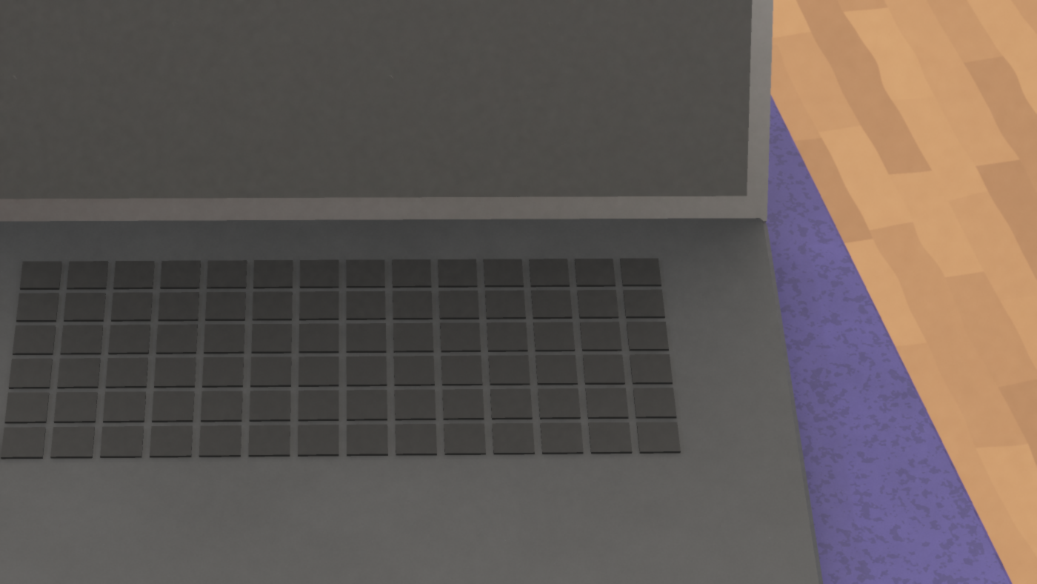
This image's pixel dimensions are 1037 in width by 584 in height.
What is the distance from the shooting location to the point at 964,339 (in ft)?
8.248

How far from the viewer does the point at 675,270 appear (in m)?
1.243

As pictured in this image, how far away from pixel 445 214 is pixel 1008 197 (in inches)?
57.66

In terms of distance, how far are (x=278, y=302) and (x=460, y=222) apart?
9.0 cm

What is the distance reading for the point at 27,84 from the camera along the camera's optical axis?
123.7cm

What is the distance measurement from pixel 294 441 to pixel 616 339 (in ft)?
0.462

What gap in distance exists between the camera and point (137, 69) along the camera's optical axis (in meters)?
1.238

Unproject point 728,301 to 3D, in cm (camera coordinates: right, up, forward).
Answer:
(8.6, -0.4, 123.0)

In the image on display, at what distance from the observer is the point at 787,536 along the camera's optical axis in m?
1.136

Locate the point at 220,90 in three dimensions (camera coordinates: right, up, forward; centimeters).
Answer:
(-12.4, 8.4, 124.2)

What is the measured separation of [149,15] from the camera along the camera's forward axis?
1.233 meters

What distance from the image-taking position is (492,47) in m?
1.244

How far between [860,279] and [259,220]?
0.254 metres

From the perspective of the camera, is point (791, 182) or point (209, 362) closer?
point (209, 362)

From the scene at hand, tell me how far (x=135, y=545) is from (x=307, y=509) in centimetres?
6.7

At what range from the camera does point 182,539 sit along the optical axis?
112.5cm

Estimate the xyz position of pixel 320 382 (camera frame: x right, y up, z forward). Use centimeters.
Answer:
(-7.9, -3.6, 118.7)

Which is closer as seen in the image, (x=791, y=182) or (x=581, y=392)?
(x=581, y=392)

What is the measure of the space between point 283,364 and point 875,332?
0.806ft

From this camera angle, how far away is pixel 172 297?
1.219 m
